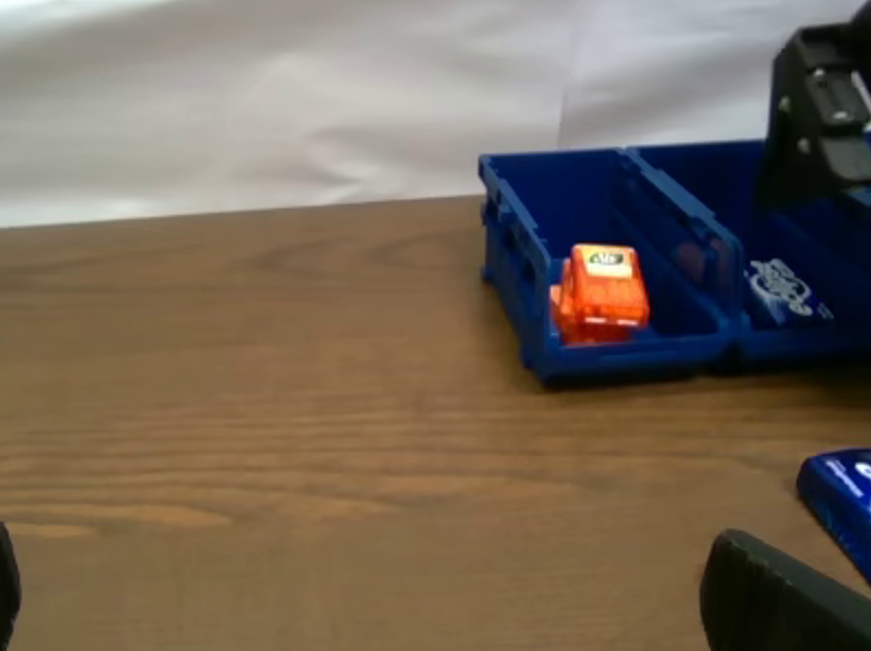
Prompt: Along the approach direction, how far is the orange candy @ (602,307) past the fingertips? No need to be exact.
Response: 29 centimetres

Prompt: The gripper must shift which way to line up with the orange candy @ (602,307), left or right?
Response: Right

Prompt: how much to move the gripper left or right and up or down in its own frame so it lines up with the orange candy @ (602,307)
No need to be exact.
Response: Right 12 centimetres and down 10 centimetres

